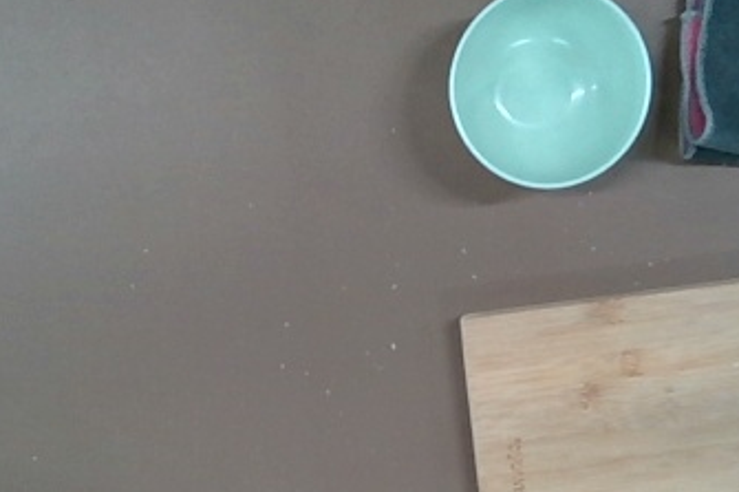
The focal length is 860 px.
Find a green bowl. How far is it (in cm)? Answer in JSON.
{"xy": [550, 71], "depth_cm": 53.8}
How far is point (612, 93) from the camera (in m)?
0.524
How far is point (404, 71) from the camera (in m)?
0.555
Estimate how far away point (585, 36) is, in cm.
52.0
